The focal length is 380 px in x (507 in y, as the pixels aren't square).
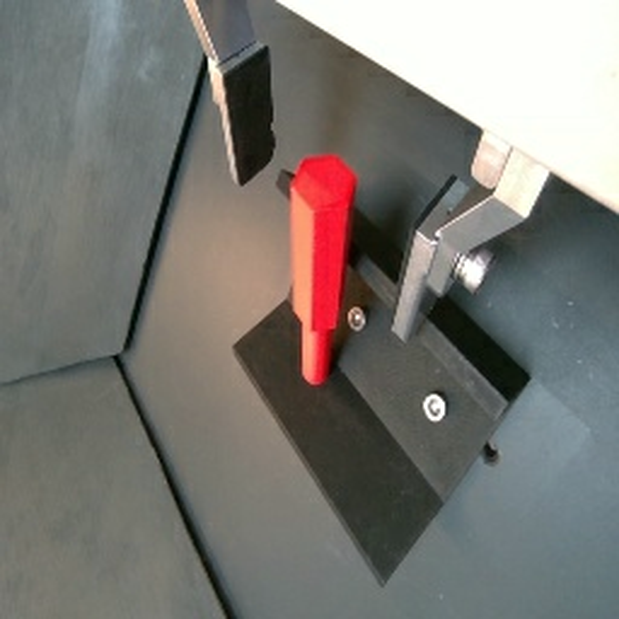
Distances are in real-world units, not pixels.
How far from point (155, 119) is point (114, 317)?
0.475ft

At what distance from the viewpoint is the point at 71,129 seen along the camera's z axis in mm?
297

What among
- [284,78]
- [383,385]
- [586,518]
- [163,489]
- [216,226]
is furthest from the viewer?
[163,489]

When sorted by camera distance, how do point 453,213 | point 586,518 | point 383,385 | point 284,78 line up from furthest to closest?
point 284,78 → point 383,385 → point 586,518 → point 453,213

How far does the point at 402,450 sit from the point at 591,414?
0.078m

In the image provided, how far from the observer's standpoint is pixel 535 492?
0.157 meters

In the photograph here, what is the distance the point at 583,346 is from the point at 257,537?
0.212 metres

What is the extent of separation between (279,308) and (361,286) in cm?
5.5

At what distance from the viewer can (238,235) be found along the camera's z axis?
269 millimetres

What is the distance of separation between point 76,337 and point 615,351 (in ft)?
1.316

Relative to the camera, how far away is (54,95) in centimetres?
28.9

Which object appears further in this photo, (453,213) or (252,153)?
(252,153)

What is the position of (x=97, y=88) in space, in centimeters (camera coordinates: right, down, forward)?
(-15.7, -12.7, 28.7)

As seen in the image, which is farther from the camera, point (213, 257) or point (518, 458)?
point (213, 257)

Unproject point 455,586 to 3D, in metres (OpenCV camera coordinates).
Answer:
(0.073, 0.099, 0.178)

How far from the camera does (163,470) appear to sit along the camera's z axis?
0.336 metres

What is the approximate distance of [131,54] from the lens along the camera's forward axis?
0.279 metres

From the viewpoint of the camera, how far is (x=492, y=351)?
150mm

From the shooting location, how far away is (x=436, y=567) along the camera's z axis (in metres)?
0.184

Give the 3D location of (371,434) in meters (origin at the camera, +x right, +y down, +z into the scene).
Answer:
(0.035, 0.047, 0.190)

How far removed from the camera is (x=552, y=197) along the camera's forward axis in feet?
0.497

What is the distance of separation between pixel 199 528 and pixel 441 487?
0.685 ft

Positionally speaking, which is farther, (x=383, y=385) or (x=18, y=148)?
(x=18, y=148)
